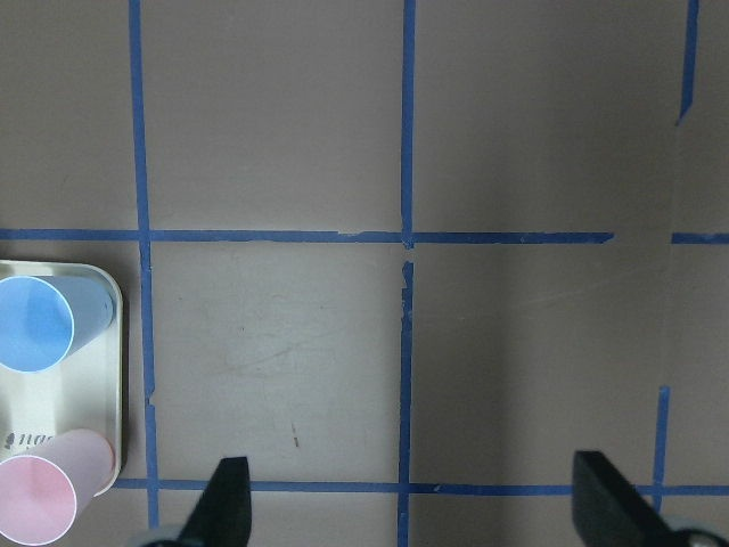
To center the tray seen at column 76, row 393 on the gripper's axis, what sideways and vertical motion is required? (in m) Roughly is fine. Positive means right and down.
-0.29, 0.09

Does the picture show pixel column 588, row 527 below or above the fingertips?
Below

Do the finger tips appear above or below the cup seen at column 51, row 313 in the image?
Below

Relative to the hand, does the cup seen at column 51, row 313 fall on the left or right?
left

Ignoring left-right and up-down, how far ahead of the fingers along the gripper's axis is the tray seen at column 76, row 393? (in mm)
328

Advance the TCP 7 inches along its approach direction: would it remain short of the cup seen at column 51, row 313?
Yes

